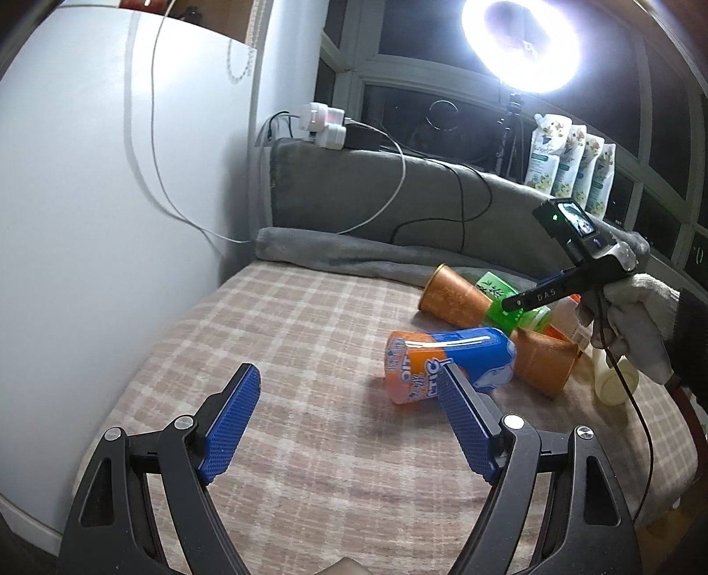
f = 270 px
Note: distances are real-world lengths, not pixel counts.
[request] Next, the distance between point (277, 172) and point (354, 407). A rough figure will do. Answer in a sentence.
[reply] The Euclidean distance from point (277, 172) to point (354, 407) measures 40 cm.
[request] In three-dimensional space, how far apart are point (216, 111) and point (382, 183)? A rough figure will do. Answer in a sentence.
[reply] The direct distance between point (216, 111) and point (382, 183) works out to 29 cm.
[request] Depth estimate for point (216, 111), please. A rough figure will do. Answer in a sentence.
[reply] The depth at point (216, 111) is 31 cm.
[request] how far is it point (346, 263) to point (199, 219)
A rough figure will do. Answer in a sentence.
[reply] The estimated distance from point (199, 219) to point (346, 263) is 24 cm.
